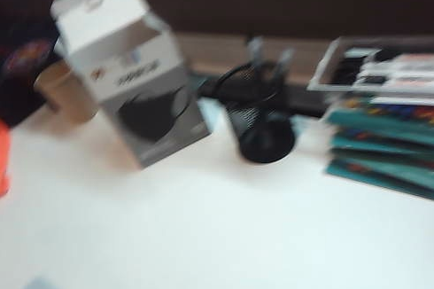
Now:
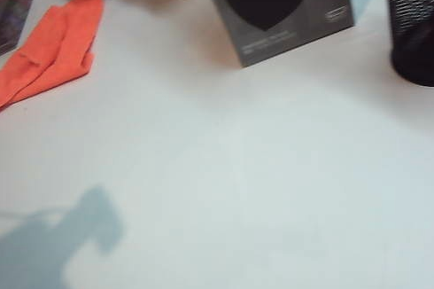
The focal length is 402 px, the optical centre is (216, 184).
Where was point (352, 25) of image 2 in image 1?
[210, 133]
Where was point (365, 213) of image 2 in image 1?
[241, 245]
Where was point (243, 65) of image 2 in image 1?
[141, 168]
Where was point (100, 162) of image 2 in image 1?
[36, 259]
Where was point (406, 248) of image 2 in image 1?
[267, 259]
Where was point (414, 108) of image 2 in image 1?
[256, 178]
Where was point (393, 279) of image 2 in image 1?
[264, 278]
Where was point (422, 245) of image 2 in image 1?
[275, 254]
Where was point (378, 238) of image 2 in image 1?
[251, 258]
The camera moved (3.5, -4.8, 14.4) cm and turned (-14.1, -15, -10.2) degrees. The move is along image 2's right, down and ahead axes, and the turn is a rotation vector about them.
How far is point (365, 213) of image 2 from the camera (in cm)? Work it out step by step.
In image 1: (241, 245)
Lens distortion: small
Corrected for the turn = (241, 245) rotated by (14.1, 15, 10.2) degrees = (347, 159)
Disparity in y = 159 − 213 = -54 px
Pixels from centre = 159 − 184 = -25 px
Depth = (focal length × move down − pixels from centre × move ahead) / disparity = (402 × (-4.8) − (-25) × 14.4) / (-54) = (-1929.6 − (-360)) / (-54) = -1569.6 / (-54) = 29.1 cm
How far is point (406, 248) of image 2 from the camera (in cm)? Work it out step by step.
In image 1: (267, 259)
Lens distortion: small
Corrected for the turn = (267, 259) rotated by (14.1, 15, 10.2) degrees = (372, 179)
Disparity in y = 179 − 248 = -69 px
Pixels from centre = 179 − 184 = -5 px
Depth = (focal length × move down − pixels from centre × move ahead) / disparity = (402 × (-4.8) − (-5) × 14.4) / (-69) = (-1929.6 − (-72)) / (-69) = -1857.6 / (-69) = 26.9 cm
